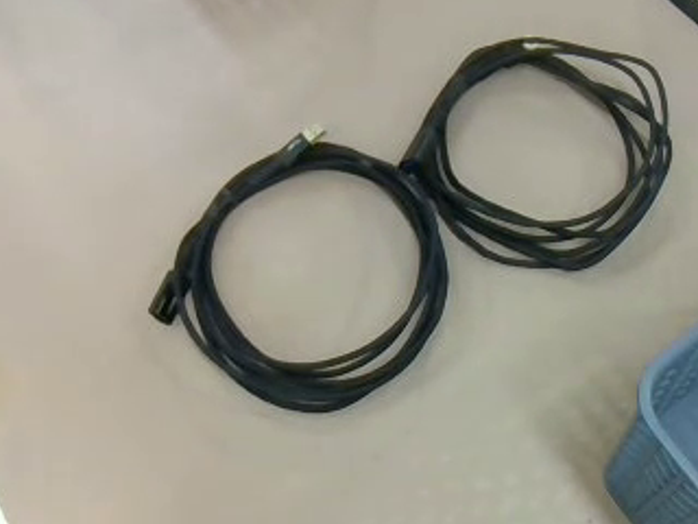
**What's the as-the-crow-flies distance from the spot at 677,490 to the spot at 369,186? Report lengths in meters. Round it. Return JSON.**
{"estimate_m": 0.28}

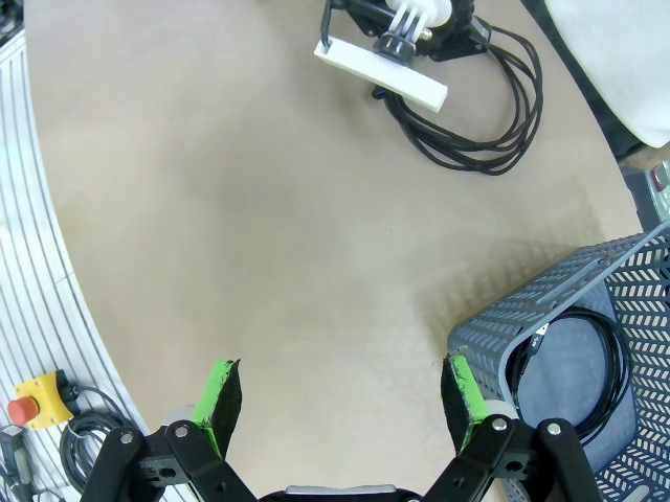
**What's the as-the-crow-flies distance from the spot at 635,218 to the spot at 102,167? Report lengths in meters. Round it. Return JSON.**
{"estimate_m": 0.60}

